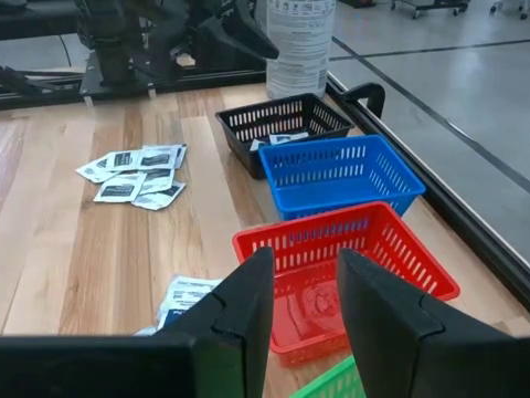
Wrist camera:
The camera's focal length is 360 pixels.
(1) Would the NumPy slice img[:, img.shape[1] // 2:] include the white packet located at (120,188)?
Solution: no
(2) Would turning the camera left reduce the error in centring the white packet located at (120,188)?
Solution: yes
